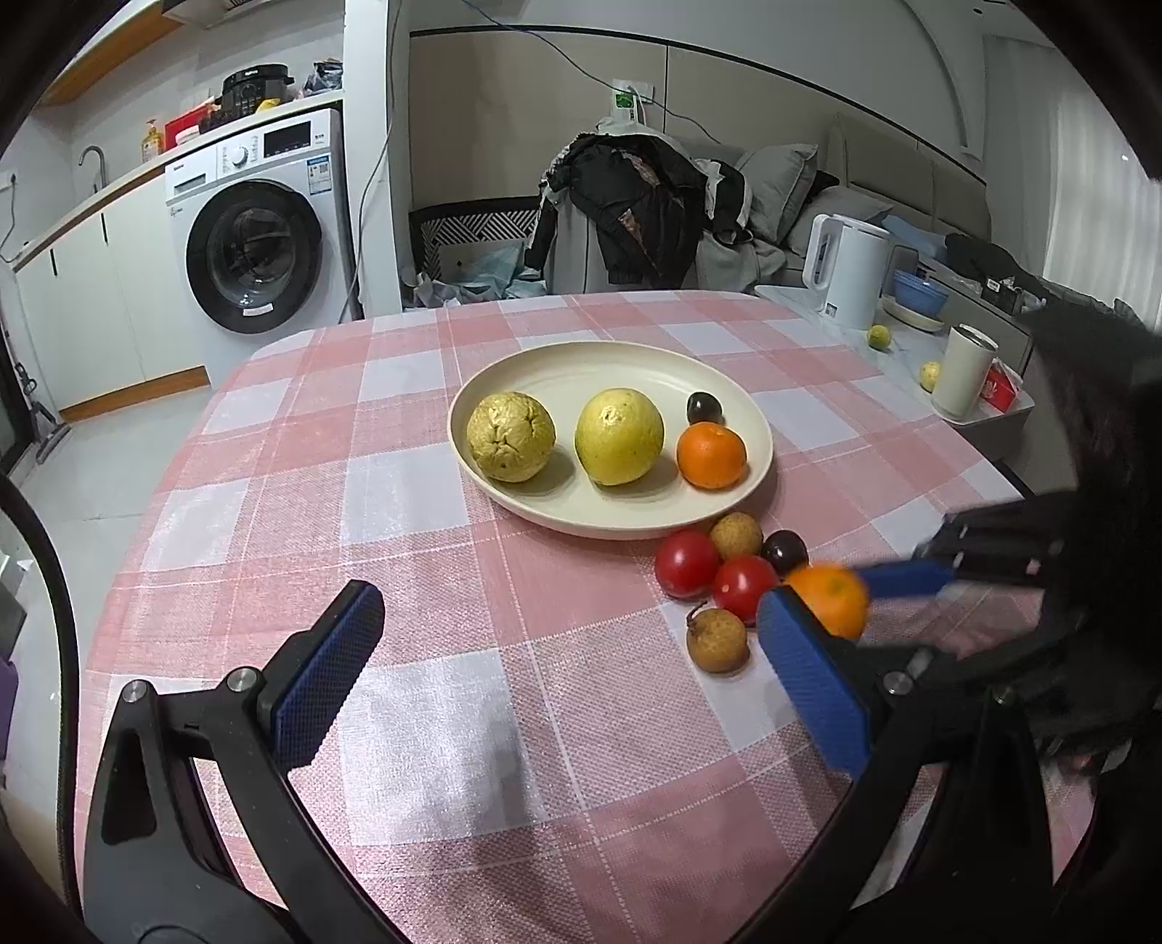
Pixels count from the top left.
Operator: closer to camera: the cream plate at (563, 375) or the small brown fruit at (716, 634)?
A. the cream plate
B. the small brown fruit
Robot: B.
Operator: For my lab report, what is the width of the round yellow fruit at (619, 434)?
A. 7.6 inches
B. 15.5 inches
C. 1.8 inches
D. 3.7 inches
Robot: C.
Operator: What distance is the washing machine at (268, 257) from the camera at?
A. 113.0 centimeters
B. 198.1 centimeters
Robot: A.
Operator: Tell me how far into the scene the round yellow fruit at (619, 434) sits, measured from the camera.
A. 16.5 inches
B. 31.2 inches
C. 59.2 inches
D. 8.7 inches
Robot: D.
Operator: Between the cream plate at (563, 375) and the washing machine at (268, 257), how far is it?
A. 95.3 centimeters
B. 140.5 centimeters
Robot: B.
